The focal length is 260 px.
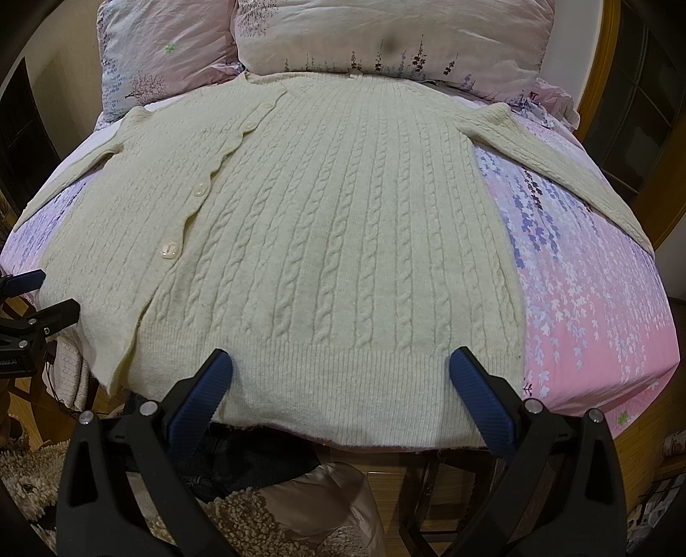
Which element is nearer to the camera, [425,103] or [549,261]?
[549,261]

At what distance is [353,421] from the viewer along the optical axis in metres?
0.088

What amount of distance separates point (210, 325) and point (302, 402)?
0.050 m

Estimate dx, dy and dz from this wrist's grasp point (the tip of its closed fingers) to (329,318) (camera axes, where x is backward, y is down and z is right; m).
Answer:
(0.023, -0.021, -0.006)

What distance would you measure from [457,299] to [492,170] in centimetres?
16.3

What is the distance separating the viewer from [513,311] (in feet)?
0.359

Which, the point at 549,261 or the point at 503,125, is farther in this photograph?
the point at 503,125

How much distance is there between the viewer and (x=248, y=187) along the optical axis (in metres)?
0.149

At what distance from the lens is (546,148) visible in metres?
0.245

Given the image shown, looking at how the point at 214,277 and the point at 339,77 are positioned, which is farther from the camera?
the point at 339,77

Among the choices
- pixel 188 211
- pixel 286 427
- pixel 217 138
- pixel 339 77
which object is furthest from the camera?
pixel 339 77

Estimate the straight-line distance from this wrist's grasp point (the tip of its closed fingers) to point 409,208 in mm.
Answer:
88

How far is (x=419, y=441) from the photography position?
8.5 cm

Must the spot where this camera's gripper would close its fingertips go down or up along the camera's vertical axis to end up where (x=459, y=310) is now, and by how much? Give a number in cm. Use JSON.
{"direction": "up", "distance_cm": 2.3}

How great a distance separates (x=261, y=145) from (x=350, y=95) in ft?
0.523

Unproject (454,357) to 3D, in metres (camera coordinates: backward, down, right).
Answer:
(-0.094, 0.031, 0.045)

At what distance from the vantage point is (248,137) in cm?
19.2

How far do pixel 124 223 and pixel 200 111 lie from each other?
216 mm

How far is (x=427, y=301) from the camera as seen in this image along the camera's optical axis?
11.2 centimetres

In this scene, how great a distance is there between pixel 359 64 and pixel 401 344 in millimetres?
427

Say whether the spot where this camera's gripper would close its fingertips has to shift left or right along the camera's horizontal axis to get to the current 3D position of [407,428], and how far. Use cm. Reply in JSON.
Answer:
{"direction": "right", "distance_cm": 2.4}

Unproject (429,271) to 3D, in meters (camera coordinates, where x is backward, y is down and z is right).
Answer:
(-0.121, -0.004, 0.042)

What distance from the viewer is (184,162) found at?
0.173 meters

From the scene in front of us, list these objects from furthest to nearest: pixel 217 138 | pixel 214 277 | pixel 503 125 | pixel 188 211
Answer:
pixel 503 125, pixel 217 138, pixel 188 211, pixel 214 277

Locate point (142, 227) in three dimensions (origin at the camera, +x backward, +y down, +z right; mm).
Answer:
(-131, -34, -128)

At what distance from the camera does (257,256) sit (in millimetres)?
120

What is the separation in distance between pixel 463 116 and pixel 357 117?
0.457 feet
